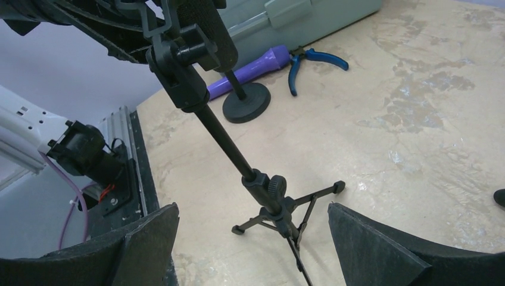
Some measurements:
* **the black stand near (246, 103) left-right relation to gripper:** Left
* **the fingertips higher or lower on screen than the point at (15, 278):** Higher
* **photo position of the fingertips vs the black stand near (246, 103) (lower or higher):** Lower
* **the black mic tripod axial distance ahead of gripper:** 7.1 centimeters
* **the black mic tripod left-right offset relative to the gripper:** 4.9 centimeters left
